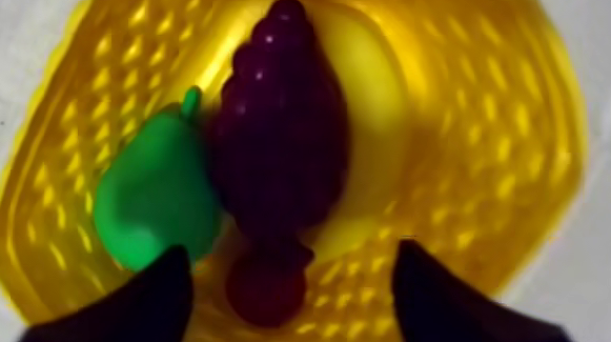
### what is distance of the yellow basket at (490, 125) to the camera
17.7 centimeters.

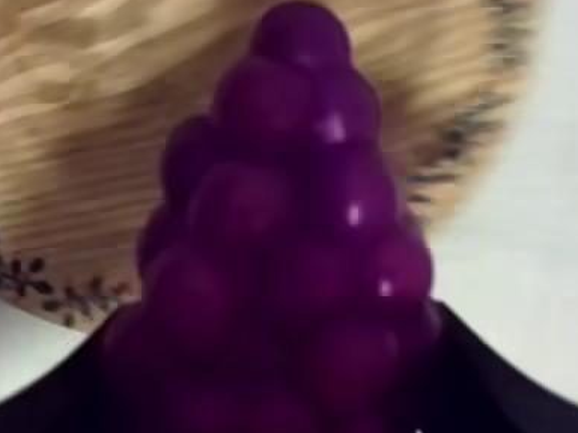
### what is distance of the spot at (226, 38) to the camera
21.7 centimeters.

